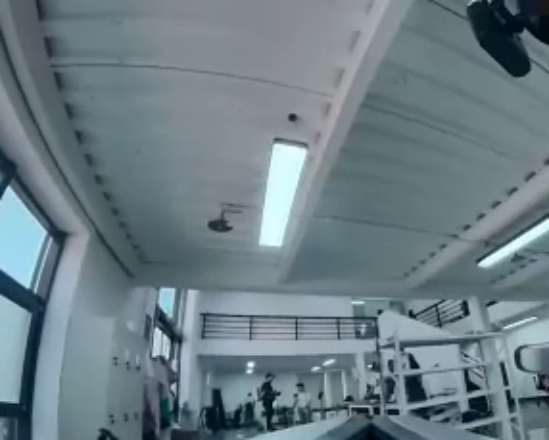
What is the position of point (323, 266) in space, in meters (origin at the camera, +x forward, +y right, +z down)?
(3.731, 0.623, 0.594)

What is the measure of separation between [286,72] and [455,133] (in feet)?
4.05

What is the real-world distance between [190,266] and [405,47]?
3.33m

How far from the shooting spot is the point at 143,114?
1.97m

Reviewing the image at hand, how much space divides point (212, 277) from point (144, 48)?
271.0 cm

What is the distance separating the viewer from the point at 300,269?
12.525 feet

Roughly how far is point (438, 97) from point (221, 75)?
1315mm

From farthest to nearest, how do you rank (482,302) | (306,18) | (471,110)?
(482,302), (471,110), (306,18)

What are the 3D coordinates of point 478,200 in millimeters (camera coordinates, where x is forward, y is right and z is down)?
(2388, 1950, -264)

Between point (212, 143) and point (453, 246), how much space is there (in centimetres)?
281.8

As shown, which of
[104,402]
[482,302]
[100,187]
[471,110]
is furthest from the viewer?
[482,302]

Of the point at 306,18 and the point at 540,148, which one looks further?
the point at 540,148

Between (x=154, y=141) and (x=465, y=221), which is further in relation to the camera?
(x=465, y=221)

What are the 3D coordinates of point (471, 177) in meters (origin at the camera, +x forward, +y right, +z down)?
(2.149, 1.656, -0.435)

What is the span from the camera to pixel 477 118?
5.510ft

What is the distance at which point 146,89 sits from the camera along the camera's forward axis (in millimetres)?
1814

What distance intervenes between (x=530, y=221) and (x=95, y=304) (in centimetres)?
468.9

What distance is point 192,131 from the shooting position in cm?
208.5

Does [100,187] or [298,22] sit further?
[100,187]

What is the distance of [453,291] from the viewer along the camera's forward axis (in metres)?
3.97

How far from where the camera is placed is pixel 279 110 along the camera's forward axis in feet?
6.21

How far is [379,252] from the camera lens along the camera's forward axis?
132.83 inches

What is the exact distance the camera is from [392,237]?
305.3 centimetres
